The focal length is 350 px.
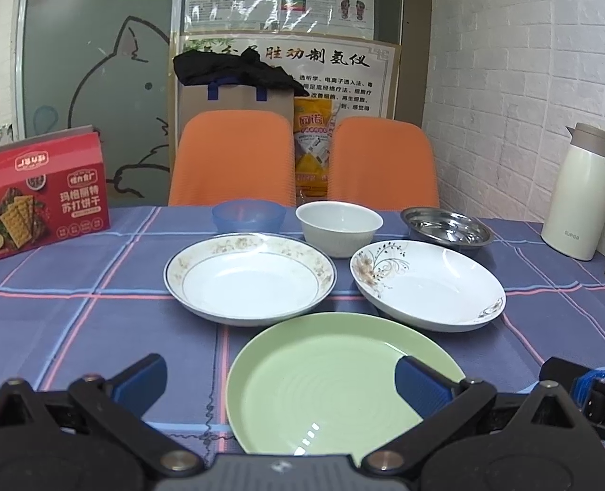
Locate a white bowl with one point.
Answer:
(338, 228)

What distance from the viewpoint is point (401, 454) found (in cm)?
5.9

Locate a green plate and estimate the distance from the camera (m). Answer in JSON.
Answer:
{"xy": [320, 374], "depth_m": 0.262}

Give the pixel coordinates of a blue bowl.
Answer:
[247, 214]

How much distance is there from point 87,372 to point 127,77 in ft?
4.852

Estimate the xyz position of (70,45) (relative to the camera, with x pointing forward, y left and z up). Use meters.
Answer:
(1.159, 1.044, 0.957)

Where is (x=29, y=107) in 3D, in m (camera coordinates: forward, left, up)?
(1.236, 1.323, 0.720)

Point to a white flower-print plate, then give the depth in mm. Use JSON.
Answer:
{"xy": [426, 282], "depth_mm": 405}

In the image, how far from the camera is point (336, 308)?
0.351m

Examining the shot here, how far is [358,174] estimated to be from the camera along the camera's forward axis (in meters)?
1.046

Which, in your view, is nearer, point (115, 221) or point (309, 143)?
point (115, 221)

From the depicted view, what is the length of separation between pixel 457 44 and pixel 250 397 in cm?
137.8

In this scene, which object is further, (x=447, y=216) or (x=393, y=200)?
(x=393, y=200)

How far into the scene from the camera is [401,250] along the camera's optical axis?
0.440 meters

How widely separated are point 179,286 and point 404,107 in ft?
4.610

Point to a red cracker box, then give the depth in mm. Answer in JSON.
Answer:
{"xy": [37, 194], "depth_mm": 397}

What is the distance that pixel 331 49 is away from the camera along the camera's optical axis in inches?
51.20

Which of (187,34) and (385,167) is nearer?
(385,167)

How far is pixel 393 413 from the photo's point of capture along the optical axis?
0.230m

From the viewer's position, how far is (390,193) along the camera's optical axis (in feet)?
3.502

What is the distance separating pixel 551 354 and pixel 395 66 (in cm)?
138.5

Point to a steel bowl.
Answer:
(445, 230)

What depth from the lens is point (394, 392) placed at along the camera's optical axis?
0.815ft
